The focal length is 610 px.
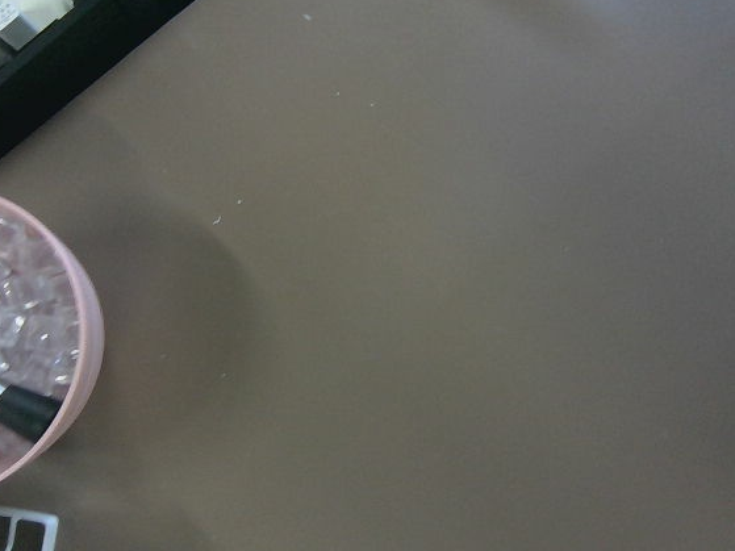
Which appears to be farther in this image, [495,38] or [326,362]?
[495,38]

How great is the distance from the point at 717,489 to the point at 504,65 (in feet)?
1.14

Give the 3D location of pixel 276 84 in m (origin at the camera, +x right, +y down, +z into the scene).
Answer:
(-0.072, -0.152, 0.486)

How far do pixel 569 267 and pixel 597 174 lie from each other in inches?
3.00

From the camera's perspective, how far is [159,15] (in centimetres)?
49.2

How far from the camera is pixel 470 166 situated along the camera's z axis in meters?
0.47

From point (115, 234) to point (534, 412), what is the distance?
34.2 cm

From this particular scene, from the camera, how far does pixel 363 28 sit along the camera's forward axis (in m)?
0.49

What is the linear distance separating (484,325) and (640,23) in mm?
273

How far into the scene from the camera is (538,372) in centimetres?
44.6

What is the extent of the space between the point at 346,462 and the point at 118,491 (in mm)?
166

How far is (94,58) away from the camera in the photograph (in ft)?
1.58

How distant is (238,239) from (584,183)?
0.27m

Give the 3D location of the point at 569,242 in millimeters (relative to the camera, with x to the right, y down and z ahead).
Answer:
(152, -25, 460)

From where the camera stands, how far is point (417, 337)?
1.484ft

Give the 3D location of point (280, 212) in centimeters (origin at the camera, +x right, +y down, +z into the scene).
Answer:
(-6.7, -4.9, 47.0)

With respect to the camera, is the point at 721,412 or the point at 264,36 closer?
the point at 721,412

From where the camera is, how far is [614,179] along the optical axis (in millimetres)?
466

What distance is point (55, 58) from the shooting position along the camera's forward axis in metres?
0.46

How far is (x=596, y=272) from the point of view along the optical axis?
1.495 ft
